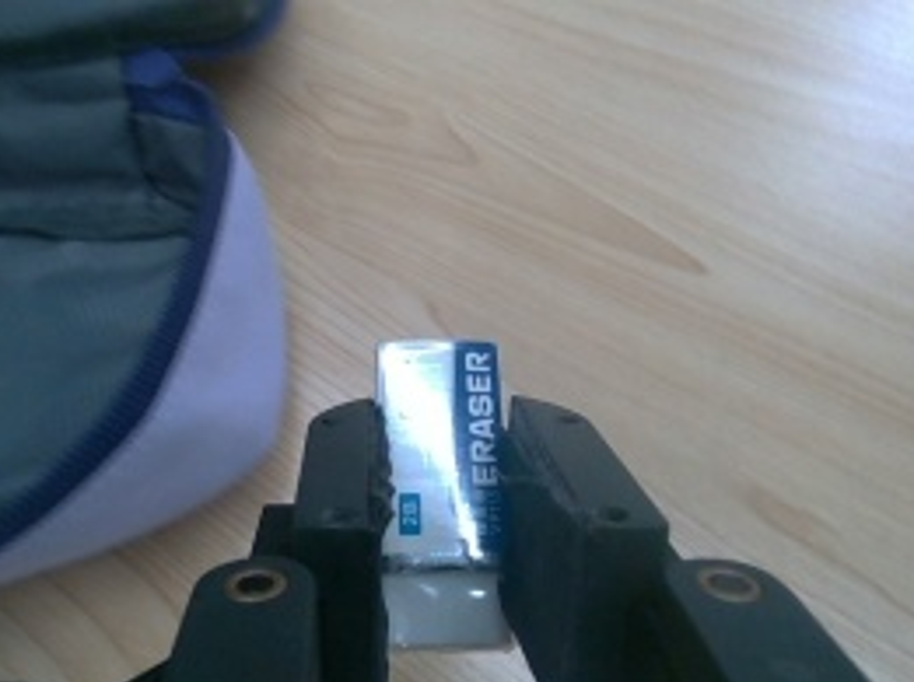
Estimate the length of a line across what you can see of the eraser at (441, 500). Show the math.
Actual span ~ 3.7 cm
Endpoints: (433, 342), (450, 649)
Span in pixels = sqrt((450 - 433)**2 + (649 - 342)**2) = 307 px
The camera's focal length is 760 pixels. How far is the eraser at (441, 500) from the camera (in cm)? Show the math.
Depth = focal length * actual span / span in pixels = 760 * 3.7 / 307 = 9.2 cm
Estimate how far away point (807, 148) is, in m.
0.222
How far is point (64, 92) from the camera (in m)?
0.197
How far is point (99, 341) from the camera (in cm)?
19.0
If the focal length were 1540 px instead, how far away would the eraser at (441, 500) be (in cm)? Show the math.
Depth = focal length * actual span / span in pixels = 1540 * 3.7 / 307 = 18.6 cm
